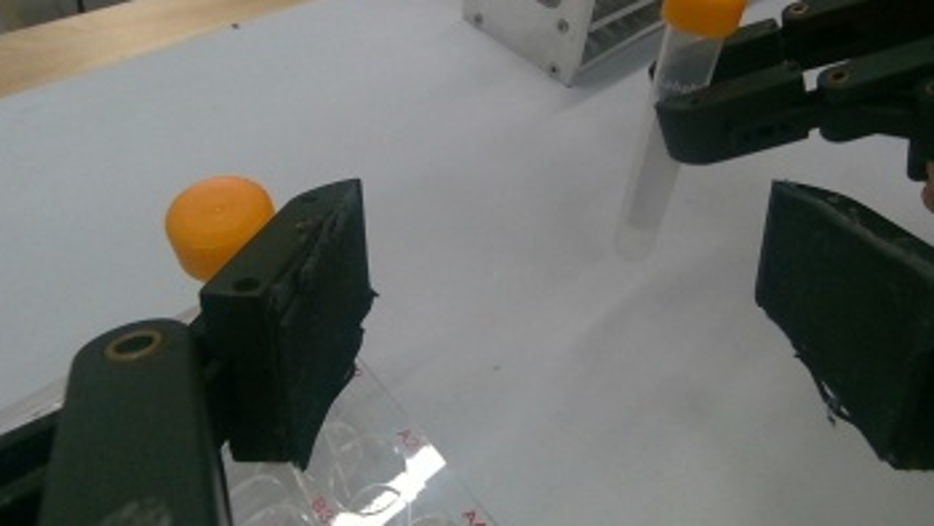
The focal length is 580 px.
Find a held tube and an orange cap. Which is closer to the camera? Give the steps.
Held tube: at (684, 89), depth ≈ 17.0 cm
Orange cap: at (212, 220), depth ≈ 11.5 cm
Compare the depths: 11.5 < 17.0
Closer: orange cap
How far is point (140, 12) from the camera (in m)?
0.41
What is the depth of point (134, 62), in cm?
33.5
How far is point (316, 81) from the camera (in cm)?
34.1
